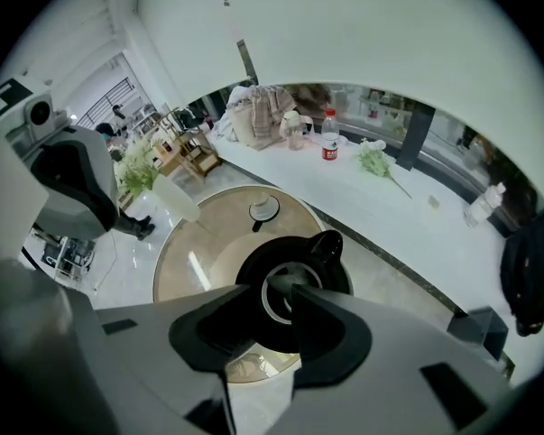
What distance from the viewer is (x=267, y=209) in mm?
373

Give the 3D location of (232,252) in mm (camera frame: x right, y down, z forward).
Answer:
(-152, 134, 502)

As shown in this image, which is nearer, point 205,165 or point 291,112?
point 291,112

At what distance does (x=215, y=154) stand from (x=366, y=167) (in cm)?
159.5

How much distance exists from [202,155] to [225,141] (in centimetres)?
106.9

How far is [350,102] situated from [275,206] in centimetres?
93.9

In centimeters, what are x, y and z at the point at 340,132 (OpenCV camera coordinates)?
(36.5, -45.4, 60.9)

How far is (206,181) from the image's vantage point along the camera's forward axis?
1.50m

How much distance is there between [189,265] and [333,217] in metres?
0.74

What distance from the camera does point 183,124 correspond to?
1026 millimetres

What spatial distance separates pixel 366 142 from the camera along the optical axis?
0.43 m

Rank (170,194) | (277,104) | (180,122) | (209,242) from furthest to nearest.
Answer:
(180,122), (277,104), (209,242), (170,194)

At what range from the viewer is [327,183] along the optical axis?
1.850 feet

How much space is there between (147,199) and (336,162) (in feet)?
8.43

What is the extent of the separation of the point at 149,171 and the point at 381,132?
99.5 centimetres

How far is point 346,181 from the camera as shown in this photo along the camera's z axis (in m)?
0.48

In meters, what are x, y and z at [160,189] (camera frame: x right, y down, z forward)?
(-0.341, -0.084, 0.342)

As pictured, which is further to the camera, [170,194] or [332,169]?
[332,169]

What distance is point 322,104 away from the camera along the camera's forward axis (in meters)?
0.77

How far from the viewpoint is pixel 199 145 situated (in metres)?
1.79

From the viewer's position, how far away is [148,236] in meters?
1.29

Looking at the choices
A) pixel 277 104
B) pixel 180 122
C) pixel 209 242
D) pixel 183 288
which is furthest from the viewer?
pixel 180 122

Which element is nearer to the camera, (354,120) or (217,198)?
(217,198)
